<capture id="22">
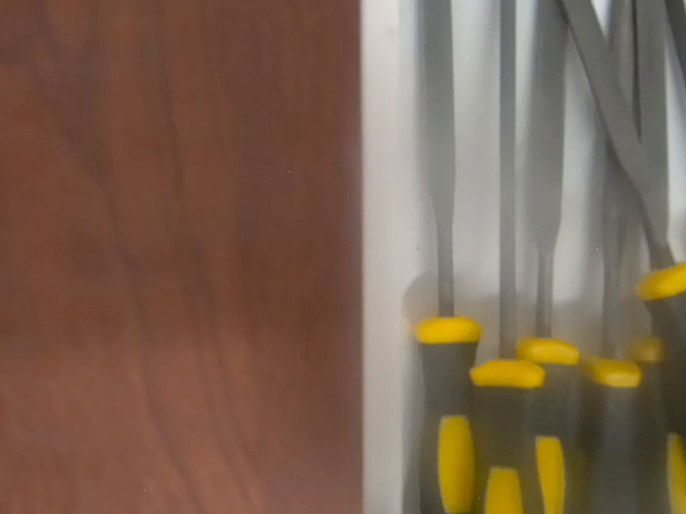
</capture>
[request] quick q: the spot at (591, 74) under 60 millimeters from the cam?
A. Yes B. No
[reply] B.
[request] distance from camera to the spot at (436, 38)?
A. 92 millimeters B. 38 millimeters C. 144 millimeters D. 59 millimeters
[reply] C.
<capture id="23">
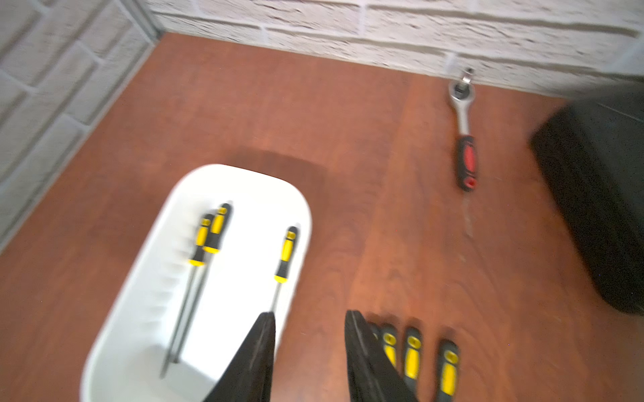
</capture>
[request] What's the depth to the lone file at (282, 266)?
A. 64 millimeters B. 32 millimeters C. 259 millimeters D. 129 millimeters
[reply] C.
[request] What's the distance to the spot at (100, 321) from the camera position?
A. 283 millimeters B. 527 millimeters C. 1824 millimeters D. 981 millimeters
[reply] A.
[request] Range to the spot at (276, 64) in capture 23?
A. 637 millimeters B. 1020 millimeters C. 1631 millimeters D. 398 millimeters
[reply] D.
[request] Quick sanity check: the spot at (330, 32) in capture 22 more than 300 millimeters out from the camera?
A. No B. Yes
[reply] A.
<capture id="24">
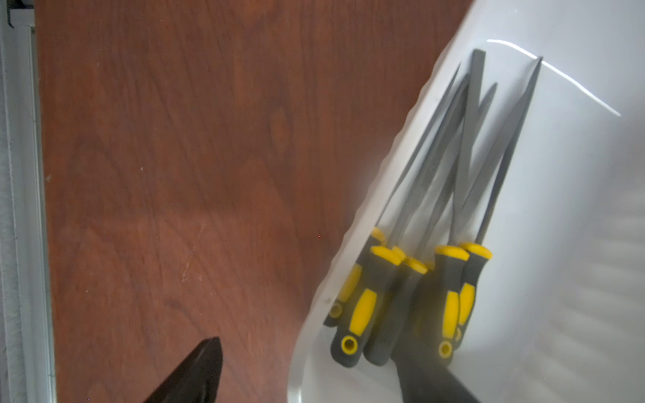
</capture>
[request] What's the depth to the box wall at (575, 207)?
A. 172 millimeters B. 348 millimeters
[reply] A.
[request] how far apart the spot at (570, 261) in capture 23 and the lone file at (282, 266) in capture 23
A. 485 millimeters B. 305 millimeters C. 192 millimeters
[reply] B.
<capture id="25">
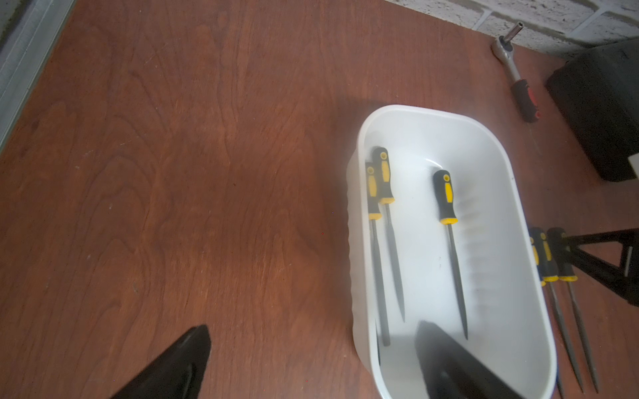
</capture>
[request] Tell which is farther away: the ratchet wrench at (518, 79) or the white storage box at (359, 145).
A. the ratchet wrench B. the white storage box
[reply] A.
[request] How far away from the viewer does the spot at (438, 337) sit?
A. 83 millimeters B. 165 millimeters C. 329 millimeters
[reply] A.
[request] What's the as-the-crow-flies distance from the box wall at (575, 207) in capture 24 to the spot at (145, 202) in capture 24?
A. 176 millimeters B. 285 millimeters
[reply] B.
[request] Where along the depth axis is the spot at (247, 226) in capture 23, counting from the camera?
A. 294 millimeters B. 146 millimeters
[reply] A.
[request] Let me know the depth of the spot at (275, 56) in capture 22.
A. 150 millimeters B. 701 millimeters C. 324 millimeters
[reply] A.
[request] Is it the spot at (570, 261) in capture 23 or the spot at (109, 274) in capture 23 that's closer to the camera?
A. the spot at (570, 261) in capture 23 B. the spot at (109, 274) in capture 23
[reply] A.
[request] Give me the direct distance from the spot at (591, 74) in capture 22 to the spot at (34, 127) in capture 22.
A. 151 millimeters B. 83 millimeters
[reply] A.
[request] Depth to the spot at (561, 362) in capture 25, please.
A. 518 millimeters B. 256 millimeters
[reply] B.
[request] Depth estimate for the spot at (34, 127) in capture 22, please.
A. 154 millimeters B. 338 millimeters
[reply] A.
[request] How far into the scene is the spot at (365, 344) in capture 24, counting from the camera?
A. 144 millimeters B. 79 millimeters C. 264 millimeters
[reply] A.
